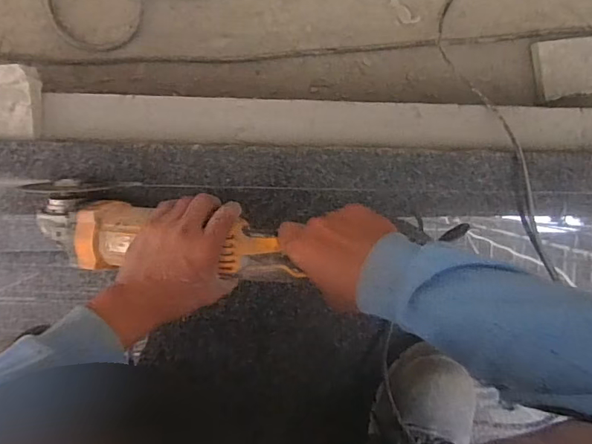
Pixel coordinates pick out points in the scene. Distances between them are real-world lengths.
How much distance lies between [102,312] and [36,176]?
0.829 ft

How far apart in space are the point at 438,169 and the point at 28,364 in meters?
0.474

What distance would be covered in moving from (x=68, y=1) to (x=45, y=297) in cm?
47.3

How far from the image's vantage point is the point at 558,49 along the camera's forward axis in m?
0.740

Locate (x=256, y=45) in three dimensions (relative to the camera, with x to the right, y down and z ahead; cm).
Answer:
(-6.6, -29.4, 72.9)

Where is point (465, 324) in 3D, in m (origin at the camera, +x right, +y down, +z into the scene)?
(0.118, 0.070, 0.326)

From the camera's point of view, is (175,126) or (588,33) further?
(588,33)

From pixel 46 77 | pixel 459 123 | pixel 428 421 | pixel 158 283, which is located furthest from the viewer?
pixel 46 77

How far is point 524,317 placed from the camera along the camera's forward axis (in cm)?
30.5

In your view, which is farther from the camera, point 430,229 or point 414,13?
point 414,13

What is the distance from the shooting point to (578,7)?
74.4cm

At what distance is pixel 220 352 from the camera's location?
1.926ft

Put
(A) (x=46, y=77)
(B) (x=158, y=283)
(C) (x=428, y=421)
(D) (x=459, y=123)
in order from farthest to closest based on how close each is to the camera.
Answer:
(A) (x=46, y=77) > (D) (x=459, y=123) > (C) (x=428, y=421) > (B) (x=158, y=283)

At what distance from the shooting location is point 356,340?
1.968 ft

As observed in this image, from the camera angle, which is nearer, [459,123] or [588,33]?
[459,123]

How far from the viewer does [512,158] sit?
57.8 cm

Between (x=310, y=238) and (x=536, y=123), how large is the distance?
419 millimetres

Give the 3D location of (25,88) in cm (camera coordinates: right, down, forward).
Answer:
(-34.1, -17.0, 56.4)

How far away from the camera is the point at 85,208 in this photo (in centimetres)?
48.7

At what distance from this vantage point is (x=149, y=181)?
561mm

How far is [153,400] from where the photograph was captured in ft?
1.911

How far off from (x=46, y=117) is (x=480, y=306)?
1.782 feet

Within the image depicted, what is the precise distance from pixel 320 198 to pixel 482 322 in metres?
0.288
